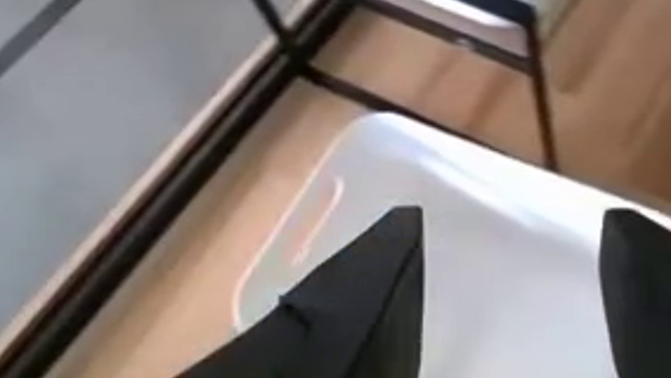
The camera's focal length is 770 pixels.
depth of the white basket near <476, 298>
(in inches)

17.4 inches

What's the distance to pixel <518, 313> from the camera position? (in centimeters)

43.0 centimeters

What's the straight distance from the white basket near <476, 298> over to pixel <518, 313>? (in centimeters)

2.6 centimeters

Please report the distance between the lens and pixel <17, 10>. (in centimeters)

210.8 centimeters

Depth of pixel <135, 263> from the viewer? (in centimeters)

51.3 centimeters

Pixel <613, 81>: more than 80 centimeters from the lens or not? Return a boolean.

false

